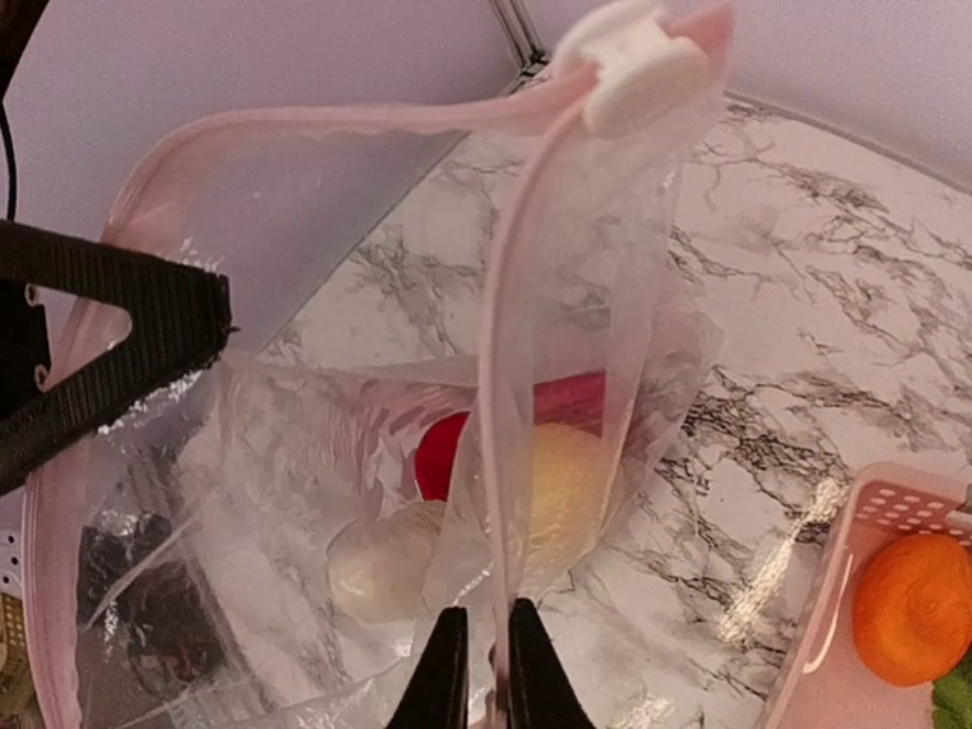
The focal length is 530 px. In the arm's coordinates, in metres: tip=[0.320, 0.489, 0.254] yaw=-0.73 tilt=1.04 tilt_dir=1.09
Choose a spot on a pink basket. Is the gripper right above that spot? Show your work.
Pink basket: at (825, 687)
Going straight down, the gripper lands at: (633, 627)
Error right in the image ≈ 0.114 m
Error up in the image ≈ -0.059 m
Image right, in the arm's axes = (cos(yaw), sin(yaw)) = (cos(-0.73), sin(-0.73)) = (0.745, -0.667)
Image up, in the arm's axes = (-sin(yaw), cos(yaw)) = (0.667, 0.745)
Move = error right · image right + error up · image up = 0.114 · (0.745, -0.667) + (-0.059) · (0.667, 0.745) = (0.046, -0.120) m
Target = tip + move = (0.320, 0.489) + (0.046, -0.120) = (0.366, 0.369) m
Length of the move = √(0.046² + (-0.120)²) = 0.129 m
Lined up (within 0.02 m)? 0.129 ≥ 0.02, so no
